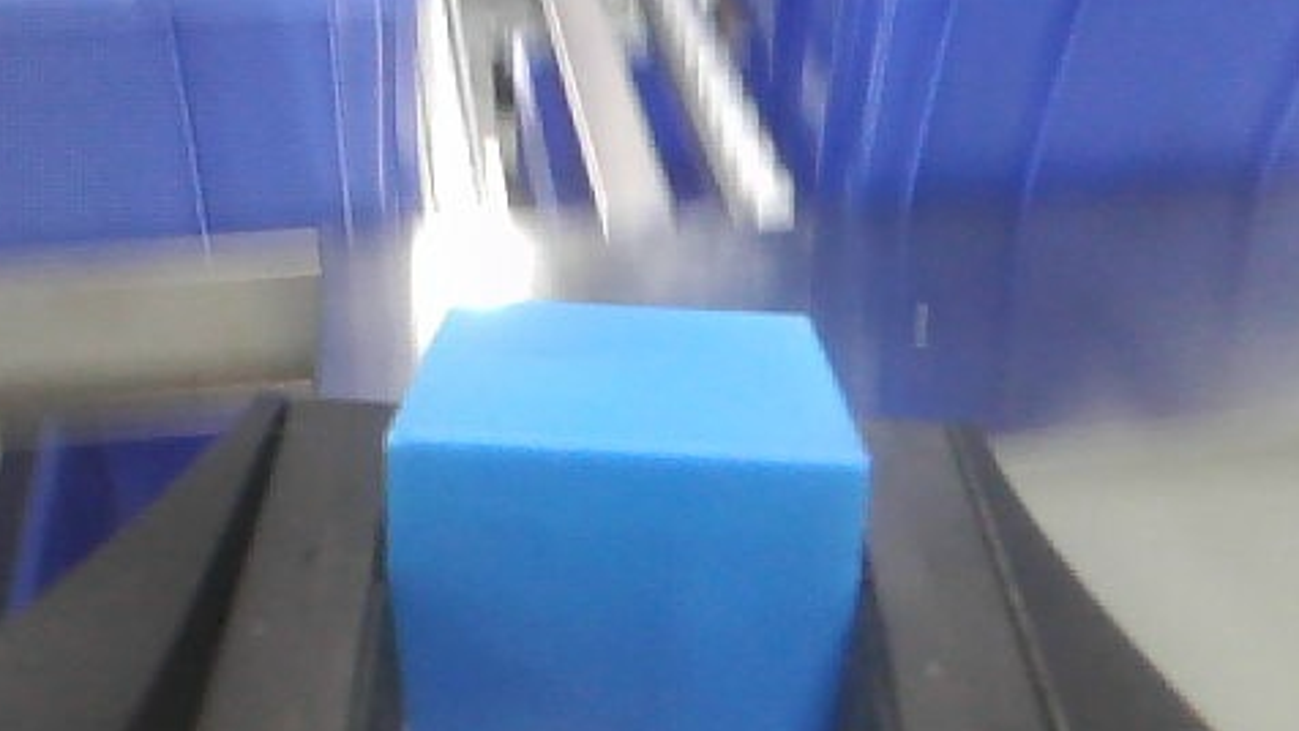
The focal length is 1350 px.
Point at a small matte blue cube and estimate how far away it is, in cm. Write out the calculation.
Location: (626, 489)
Endpoints: (392, 572), (856, 596)
Span in the image = √((856 - 392)² + (596 - 572)²) = 465 px
True span ≈ 3.4 cm
Distance = focal length · true span / span in the image = 1350 · 3.4 / 465 = 9.9 cm
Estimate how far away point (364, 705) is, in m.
0.087
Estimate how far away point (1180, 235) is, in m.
0.655
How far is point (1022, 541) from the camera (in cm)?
10.4
